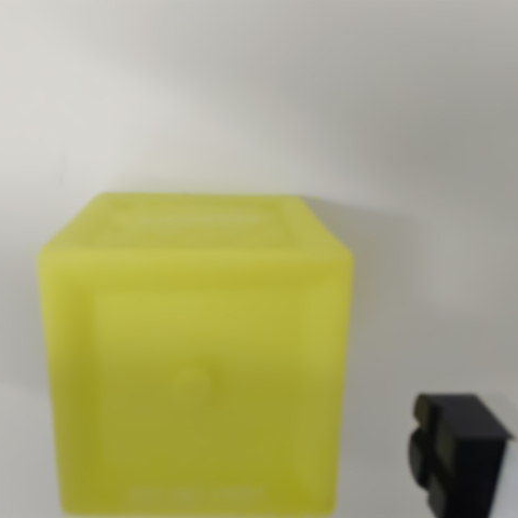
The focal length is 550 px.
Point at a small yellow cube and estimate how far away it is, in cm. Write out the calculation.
Position in the image: (198, 310)
Edges: (48, 353), (345, 355)
Size in the image = √((345 - 48)² + (355 - 353)²) = 297 px
Physical size ≈ 5.4 cm
Distance = focal length · physical size / size in the image = 550 · 5.4 / 297 = 10.0 cm
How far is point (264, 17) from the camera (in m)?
0.13
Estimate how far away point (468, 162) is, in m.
0.14
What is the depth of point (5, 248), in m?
0.15
